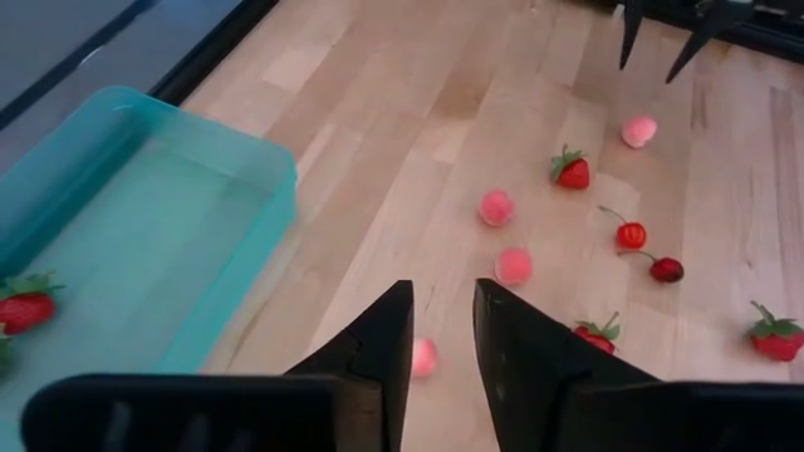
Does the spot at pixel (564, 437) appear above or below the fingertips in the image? Below
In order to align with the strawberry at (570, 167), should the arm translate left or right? Right
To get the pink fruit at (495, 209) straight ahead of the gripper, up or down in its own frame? Down
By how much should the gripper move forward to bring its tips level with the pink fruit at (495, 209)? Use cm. Approx. 25.6 cm
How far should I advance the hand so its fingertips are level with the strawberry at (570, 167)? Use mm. Approx. 295 mm
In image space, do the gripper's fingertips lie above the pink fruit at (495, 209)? No
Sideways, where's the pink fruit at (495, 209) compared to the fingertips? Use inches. 2.8 in to the right
